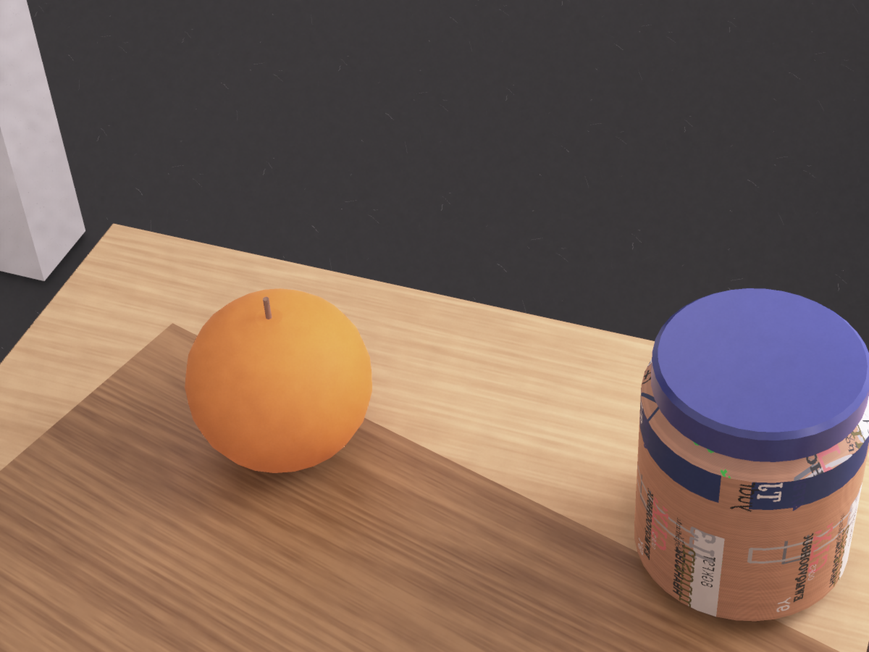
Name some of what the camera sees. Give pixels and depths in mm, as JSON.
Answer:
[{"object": "jar", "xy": [751, 453], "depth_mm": 566}]

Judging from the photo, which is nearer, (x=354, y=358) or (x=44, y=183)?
(x=354, y=358)

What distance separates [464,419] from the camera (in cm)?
71.8

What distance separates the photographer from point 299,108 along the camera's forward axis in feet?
7.992

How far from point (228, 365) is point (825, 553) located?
0.800ft

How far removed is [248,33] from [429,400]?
195.3 centimetres

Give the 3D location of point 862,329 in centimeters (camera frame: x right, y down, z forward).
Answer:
(53.3, 0.4, 202.7)

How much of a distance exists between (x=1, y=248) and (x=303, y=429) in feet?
5.222

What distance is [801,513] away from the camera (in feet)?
1.914

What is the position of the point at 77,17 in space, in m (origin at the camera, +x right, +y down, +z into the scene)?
(-0.582, -0.502, 2.654)

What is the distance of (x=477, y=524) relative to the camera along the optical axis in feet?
2.209

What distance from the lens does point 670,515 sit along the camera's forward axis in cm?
60.6

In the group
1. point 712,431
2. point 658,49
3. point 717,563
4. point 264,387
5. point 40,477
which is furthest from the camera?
point 658,49

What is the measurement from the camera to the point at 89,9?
267.0cm

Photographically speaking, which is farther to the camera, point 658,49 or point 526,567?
point 658,49

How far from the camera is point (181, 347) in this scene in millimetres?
761

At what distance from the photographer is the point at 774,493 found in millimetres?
573

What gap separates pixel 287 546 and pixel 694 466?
18.3 centimetres
